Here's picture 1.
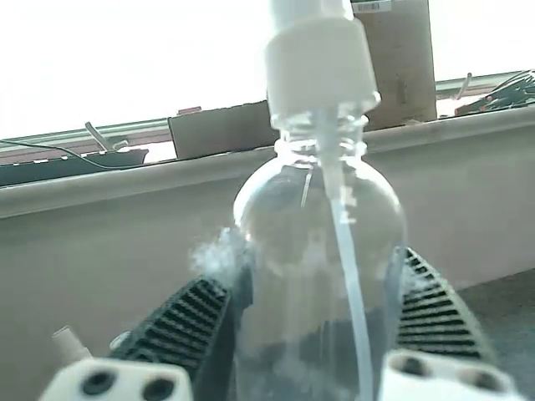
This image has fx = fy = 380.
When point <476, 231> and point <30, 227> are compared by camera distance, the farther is point <476, 231>.
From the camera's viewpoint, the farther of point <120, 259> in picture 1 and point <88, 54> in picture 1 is point <88, 54> in picture 1.
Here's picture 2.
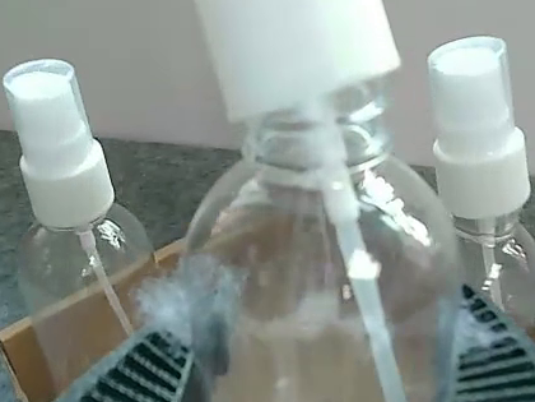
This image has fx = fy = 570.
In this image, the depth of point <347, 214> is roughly 9.1 centimetres.
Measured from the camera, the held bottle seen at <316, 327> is 9.6 centimetres away.
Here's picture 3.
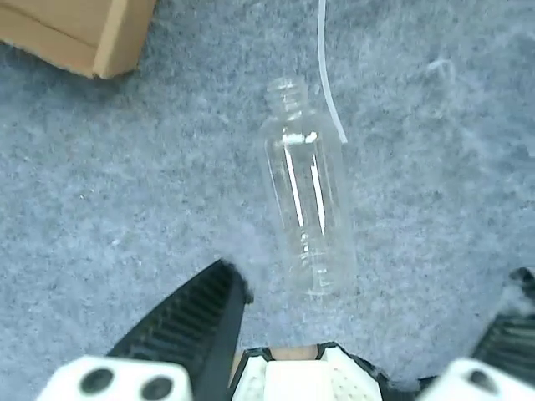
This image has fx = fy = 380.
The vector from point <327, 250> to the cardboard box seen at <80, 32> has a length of 17.3 centimetres.
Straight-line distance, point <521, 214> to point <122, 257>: 23.3 centimetres.
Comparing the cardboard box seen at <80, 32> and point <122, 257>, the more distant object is point <122, 257>.
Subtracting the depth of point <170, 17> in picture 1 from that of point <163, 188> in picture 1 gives -25.1 centimetres.
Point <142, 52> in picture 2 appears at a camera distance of 36.5 centimetres.
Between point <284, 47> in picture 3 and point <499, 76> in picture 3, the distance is 10.2 centimetres.
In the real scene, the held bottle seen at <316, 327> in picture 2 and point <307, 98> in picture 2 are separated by 3.8 centimetres, point to point.
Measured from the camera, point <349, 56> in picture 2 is 8.0 centimetres away.
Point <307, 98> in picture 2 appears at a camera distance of 8.1 centimetres.
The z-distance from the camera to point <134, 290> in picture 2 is 18.8 centimetres.
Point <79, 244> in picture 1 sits 43.3 centimetres from the camera.
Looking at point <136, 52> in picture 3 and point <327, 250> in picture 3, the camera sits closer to point <136, 52> in picture 3.
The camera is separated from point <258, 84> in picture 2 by 8.1 centimetres.
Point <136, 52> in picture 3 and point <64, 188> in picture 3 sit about 9.4 centimetres from each other.
